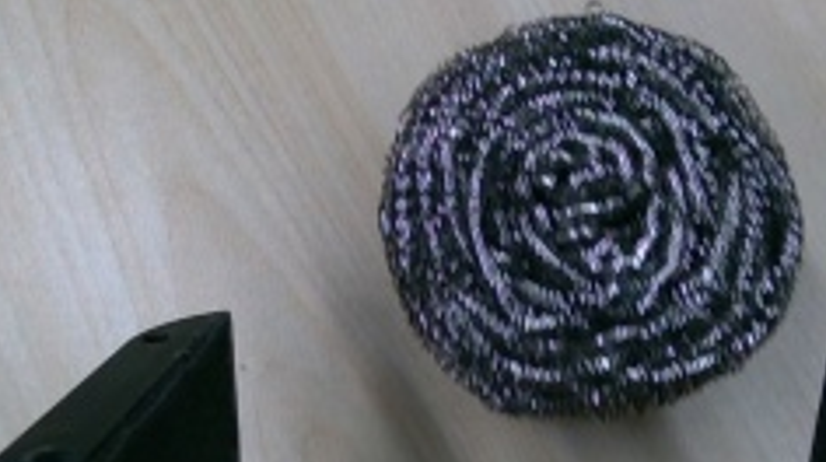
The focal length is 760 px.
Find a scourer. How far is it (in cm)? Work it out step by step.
Pixel: (596, 253)
Opposite edges: (388, 265), (785, 165)
Apparent span = √((785 − 388)² + (265 − 165)²) = 409 px
True span ≈ 5.5 cm
Distance = focal length × true span / apparent span = 760 × 5.5 / 409 = 10.2 cm
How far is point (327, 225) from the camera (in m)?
0.137
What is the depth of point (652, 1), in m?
0.142
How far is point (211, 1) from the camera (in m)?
0.143
